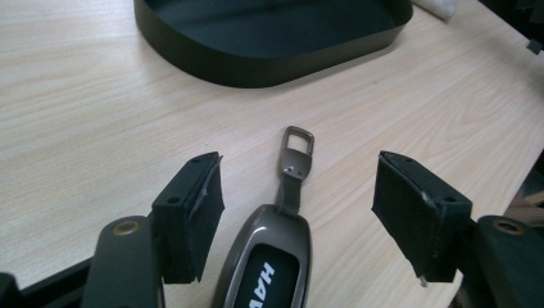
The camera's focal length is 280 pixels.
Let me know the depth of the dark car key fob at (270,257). About 13.0 centimeters from the camera.
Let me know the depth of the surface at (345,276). About 15.4 centimeters from the camera.
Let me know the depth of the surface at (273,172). About 17.5 centimeters from the camera.
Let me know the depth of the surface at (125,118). About 16.4 centimeters from the camera.
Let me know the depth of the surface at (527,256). About 5.5 centimeters from the camera.
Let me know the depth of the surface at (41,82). About 16.0 centimeters from the camera.
